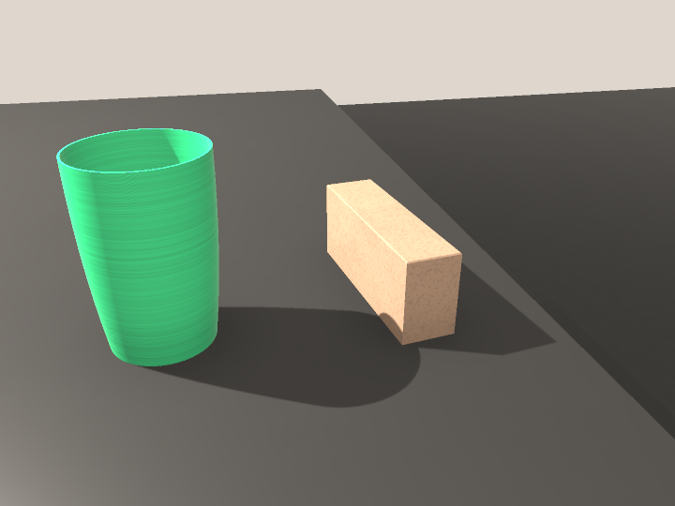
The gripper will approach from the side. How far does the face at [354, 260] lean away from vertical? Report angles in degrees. 0 degrees
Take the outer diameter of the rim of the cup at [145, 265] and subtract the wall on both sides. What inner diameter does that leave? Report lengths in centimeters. 7.8 cm
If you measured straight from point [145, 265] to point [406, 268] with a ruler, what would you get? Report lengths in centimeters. 14.3 cm
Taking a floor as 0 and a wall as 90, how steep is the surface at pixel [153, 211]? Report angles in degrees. 89 degrees
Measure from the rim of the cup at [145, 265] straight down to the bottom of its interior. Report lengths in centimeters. 11.8 cm
